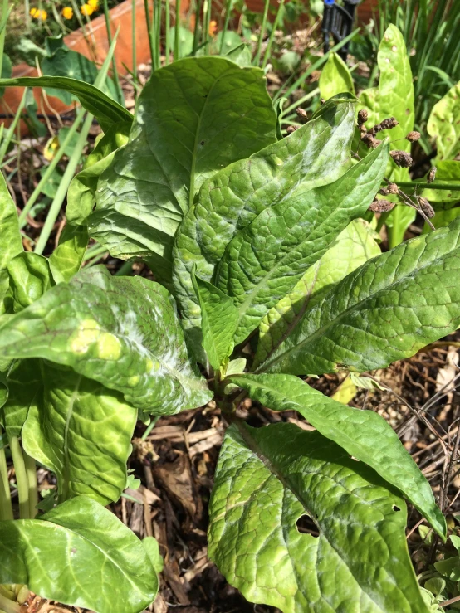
Input: Can you estimate how far the green stalk at pixel column 63, row 187 is from the leafy green vegetable at pixel column 256, row 194?
Output: About 187 millimetres.
Input: I'm trying to figure out if the green stalk at pixel column 63, row 187 or the leafy green vegetable at pixel column 256, row 194 is closer to the camera. Which?
Output: The leafy green vegetable.
